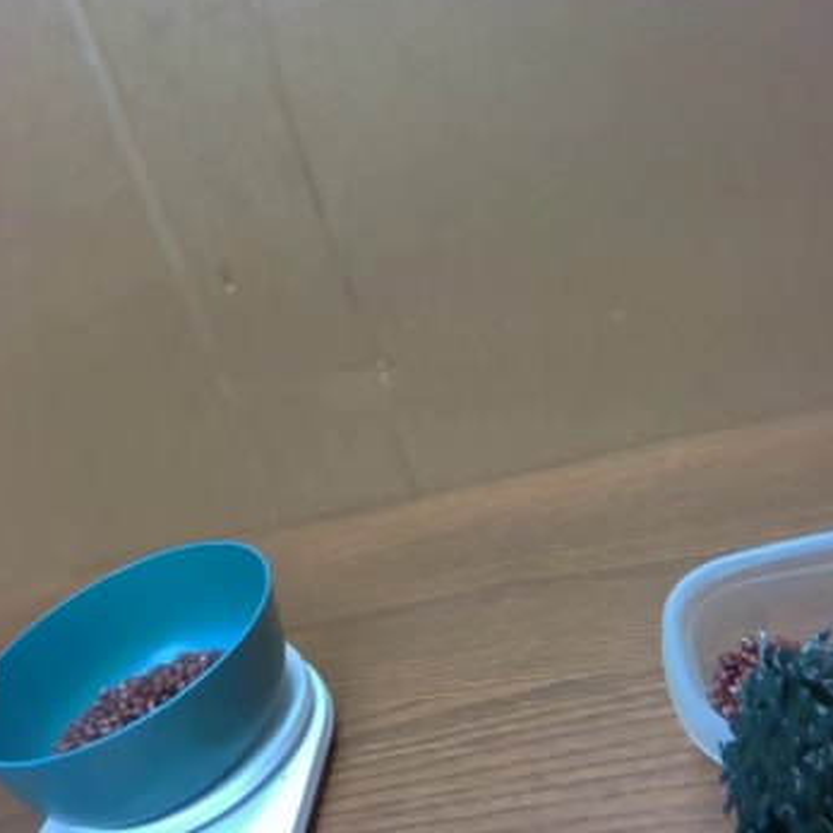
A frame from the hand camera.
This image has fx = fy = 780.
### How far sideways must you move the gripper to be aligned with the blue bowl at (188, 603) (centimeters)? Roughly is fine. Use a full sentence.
Centering the tool tip on the blue bowl at (188, 603) calls for a sideways translation of 11 cm to the left.

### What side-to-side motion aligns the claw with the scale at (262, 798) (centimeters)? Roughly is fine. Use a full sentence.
To line the gripper up with the scale at (262, 798), it needs to move 5 cm to the left.

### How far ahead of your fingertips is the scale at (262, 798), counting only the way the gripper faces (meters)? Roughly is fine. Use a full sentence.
In the pointing direction, the distance still to close between the jaws and the scale at (262, 798) is 0.19 m.

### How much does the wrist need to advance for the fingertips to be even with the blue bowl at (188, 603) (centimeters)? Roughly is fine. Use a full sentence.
The fingertips would draw even with the blue bowl at (188, 603) after a forward move of 31 cm.

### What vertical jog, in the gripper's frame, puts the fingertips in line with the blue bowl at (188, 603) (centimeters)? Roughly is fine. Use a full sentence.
For the arm to point straight at the blue bowl at (188, 603), its up/down shift in the gripper's own frame is 24 cm down.

